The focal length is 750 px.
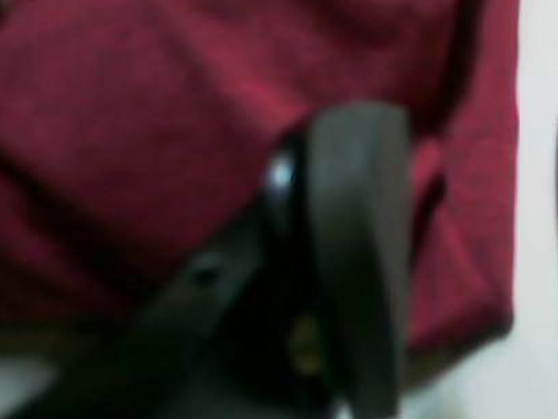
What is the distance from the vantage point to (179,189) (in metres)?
0.181

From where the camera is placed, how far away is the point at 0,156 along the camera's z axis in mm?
197

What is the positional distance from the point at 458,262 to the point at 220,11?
0.076 meters

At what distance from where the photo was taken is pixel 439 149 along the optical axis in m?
0.168

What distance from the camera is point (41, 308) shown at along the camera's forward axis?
0.742 ft

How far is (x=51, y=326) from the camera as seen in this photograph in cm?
24.8

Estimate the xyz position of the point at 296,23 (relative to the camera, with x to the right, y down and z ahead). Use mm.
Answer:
(5, -41, 170)

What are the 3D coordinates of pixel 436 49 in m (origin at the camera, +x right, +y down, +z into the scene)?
(0.035, -0.035, 0.162)

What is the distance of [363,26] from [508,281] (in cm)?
6.3

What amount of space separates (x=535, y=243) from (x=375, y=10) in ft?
0.196

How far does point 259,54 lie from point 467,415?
0.295ft

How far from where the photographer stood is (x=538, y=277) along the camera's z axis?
0.144 meters

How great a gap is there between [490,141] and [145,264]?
87 millimetres

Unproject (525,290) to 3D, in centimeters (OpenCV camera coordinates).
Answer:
(4.9, 1.6, 14.4)

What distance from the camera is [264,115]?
0.169m

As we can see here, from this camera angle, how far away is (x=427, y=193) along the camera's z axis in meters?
0.163

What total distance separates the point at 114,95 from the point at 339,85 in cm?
5.0

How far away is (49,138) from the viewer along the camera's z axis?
18.9cm
